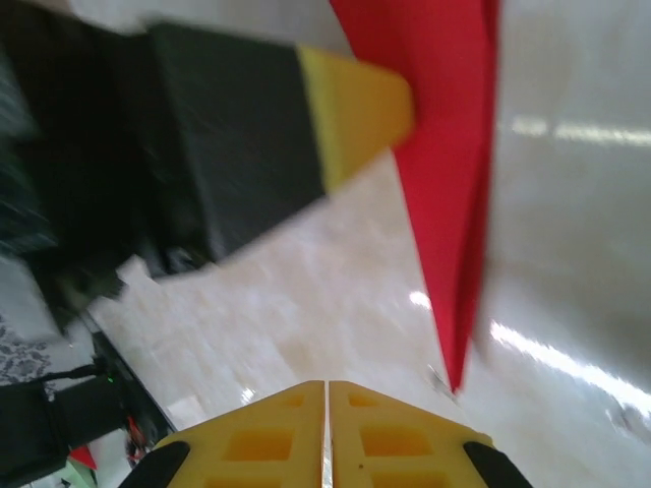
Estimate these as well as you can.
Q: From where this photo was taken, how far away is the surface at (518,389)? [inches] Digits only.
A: 4.4
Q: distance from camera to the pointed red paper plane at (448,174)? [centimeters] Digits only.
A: 11.4
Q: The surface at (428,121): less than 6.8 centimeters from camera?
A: No
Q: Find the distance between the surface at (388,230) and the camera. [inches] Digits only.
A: 5.3
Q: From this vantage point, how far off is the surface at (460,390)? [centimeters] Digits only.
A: 12.6
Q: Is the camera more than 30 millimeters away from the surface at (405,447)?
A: Yes
